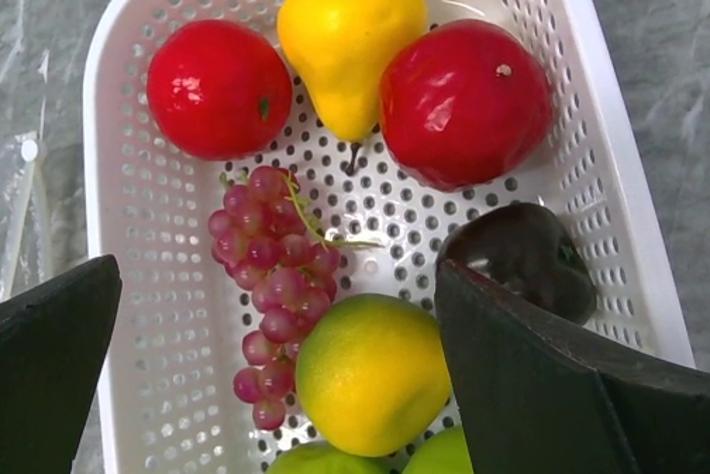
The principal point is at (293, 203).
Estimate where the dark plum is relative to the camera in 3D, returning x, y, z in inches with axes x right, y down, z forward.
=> (3.8, 0.9, 8.9)
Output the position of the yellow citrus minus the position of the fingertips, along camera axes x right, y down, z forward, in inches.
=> (1.5, 2.1, 3.2)
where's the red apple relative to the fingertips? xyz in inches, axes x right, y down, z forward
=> (-1.3, -3.0, 5.2)
